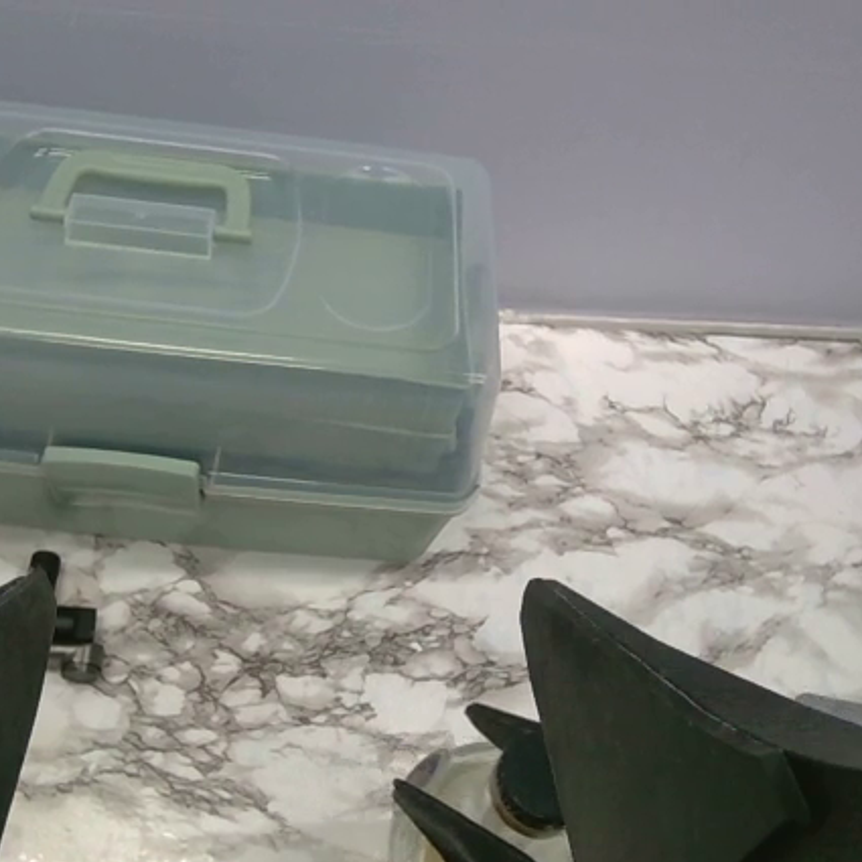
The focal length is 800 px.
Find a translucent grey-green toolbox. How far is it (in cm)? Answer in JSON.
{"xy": [25, 315], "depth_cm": 40.3}
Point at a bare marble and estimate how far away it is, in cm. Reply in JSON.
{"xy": [755, 497], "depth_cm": 64.2}
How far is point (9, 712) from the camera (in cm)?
12.8
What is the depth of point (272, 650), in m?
0.54
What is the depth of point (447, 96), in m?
0.55
